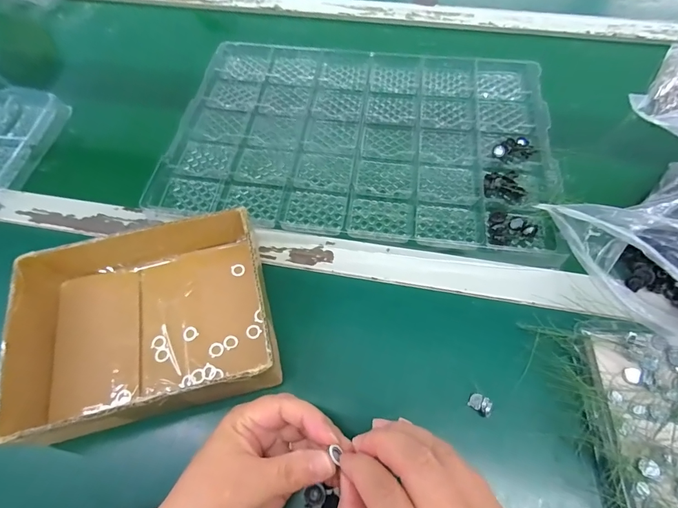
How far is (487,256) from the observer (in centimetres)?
38.2

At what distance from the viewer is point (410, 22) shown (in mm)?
589

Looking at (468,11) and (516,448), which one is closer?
(516,448)

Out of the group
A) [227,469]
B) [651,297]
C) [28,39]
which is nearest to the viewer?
[227,469]

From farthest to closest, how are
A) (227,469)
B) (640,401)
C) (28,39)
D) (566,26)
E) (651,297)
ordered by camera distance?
(28,39)
(566,26)
(651,297)
(640,401)
(227,469)

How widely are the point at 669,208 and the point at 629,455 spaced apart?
220mm

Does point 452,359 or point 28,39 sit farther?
point 28,39

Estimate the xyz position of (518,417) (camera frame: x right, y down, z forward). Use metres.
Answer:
(0.147, 0.134, 0.301)

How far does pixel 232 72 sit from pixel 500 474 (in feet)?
1.90

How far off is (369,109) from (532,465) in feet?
1.40

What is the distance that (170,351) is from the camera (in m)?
0.34

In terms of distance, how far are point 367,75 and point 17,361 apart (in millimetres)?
507

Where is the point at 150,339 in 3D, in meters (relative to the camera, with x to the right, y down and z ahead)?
(-0.175, 0.080, 0.344)

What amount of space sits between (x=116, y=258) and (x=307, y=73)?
35.7 cm

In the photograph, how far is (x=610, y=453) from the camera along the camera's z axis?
272mm

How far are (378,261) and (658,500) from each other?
10.82 inches

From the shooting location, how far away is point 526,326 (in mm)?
328

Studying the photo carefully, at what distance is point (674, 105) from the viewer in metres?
0.45

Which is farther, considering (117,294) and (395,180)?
(395,180)

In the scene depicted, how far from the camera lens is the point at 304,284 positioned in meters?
0.37

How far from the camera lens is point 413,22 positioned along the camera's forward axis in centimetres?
58.8

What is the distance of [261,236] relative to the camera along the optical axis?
0.39 metres

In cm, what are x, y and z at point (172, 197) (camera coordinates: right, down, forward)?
(-18.9, -6.4, 41.9)
